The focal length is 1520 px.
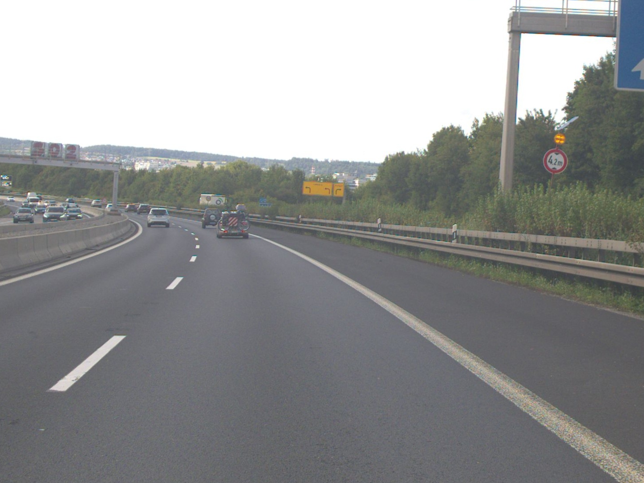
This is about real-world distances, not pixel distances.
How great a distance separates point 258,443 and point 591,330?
35.9ft

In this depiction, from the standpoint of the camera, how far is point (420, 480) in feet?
29.0

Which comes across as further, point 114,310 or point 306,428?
point 114,310

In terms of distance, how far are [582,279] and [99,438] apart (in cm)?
2293

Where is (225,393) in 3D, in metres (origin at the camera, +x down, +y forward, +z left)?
(1.29, 13.04, 0.83)

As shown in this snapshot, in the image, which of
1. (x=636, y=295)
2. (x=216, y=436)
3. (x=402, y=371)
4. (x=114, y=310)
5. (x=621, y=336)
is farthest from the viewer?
(x=636, y=295)

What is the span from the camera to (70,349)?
16992 mm

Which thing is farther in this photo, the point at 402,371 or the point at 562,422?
the point at 402,371

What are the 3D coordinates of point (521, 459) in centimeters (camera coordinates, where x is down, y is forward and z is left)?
(137, 967, -126)

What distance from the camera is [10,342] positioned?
17686mm

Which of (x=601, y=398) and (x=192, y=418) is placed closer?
(x=192, y=418)

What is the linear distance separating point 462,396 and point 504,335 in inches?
262

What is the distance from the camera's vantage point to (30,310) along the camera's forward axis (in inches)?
914

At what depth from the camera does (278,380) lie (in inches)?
549

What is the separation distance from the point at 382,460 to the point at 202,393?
12.3 feet

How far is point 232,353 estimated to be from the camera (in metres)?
16.8

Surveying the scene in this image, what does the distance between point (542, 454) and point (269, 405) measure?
116 inches

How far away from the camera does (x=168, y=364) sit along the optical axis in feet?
50.5

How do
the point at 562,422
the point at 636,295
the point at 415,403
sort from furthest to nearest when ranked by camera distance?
the point at 636,295, the point at 415,403, the point at 562,422

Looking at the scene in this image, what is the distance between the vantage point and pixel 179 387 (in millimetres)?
13418

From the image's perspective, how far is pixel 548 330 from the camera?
2022 centimetres

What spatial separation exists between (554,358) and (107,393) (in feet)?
18.4

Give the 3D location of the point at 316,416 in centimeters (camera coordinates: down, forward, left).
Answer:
(133, 1167, 4)
